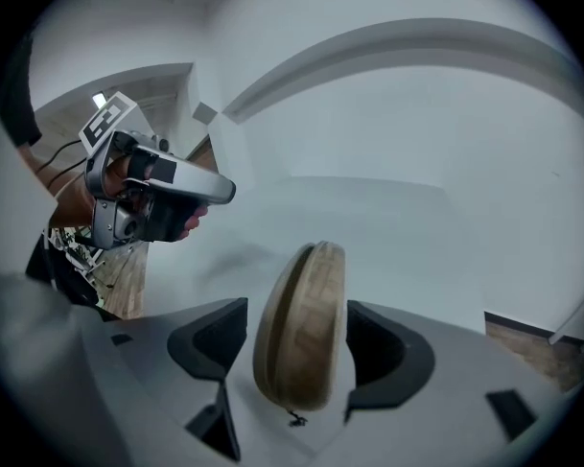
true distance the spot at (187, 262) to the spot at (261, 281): 0.24 metres
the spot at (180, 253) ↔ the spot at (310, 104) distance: 1.08 metres
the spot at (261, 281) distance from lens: 0.24 metres
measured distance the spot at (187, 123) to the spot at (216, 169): 1.21 metres
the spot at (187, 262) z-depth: 0.33 metres
